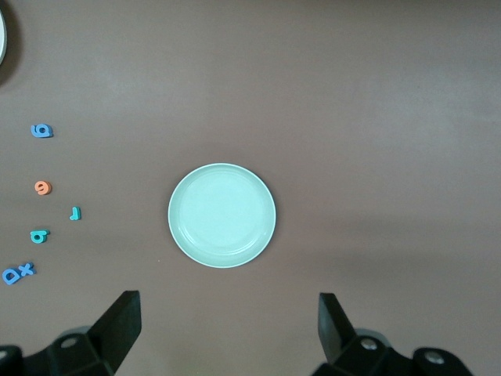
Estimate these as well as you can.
The green plate at x=221, y=215 has a width of 198 mm.
From the viewpoint of this photo, the green plate at x=221, y=215 is 580 mm away.
